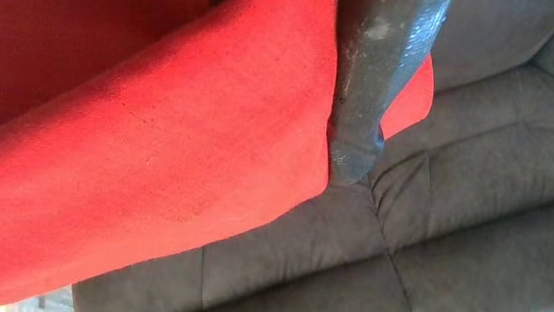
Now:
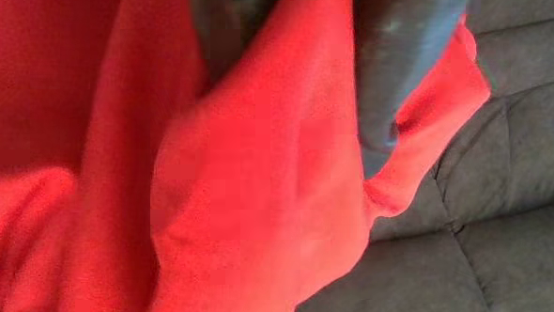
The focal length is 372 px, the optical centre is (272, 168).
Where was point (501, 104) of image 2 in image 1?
[425, 157]
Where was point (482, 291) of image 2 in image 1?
[406, 300]
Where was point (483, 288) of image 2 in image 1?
[407, 297]
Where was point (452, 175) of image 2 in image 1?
[387, 214]
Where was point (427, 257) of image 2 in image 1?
[368, 278]
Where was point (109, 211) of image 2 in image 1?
out of view
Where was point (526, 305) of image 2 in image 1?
[434, 309]
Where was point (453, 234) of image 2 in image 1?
[389, 257]
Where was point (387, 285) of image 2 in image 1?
[339, 303]
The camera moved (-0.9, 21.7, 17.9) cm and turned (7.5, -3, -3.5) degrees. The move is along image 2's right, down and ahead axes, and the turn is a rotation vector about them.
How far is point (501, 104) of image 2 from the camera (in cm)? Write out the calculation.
Same point in image 1: (425, 157)
Lens distortion: small
Without the rotation = (425, 157) rotated by (-7.5, 3, 3.5) degrees = (448, 216)
Disparity in y = 216 − 104 = 112 px
Pixels from centre = 216 − 168 = 48 px
Depth = (focal length × move down − pixels from centre × move ahead) / disparity = (372 × 21.7 − 48 × 17.9) / 112 = (8072.4 − 859.2) / 112 = 7213.2 / 112 = 64.4 cm
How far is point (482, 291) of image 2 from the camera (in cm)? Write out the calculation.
Same point in image 1: (406, 300)
Lens distortion: small
Without the rotation = (406, 300) rotated by (-7.5, 3, 3.5) degrees = (427, 371)
Disparity in y = 371 − 291 = 80 px
Pixels from centre = 371 − 168 = 203 px
Depth = (focal length × move down − pixels from centre × move ahead) / disparity = (372 × 21.7 − 203 × 17.9) / 80 = (8072.4 − 3633.7) / 80 = 4438.7 / 80 = 55.5 cm
